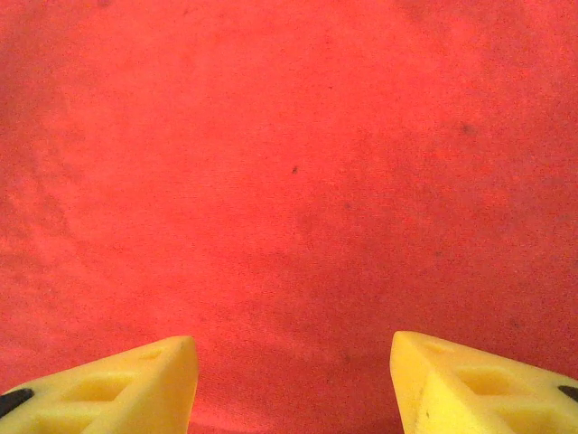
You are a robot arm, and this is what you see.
depth at point (479, 192): 4.5 inches
spatial distance point (522, 203) to point (233, 237): 4.1 inches
which nearer point (65, 39) vs point (507, 155): point (507, 155)
point (522, 203) vs point (121, 202) farther: point (121, 202)
point (440, 61) depth value: 5.0 inches
depth of point (233, 237): 5.7 inches
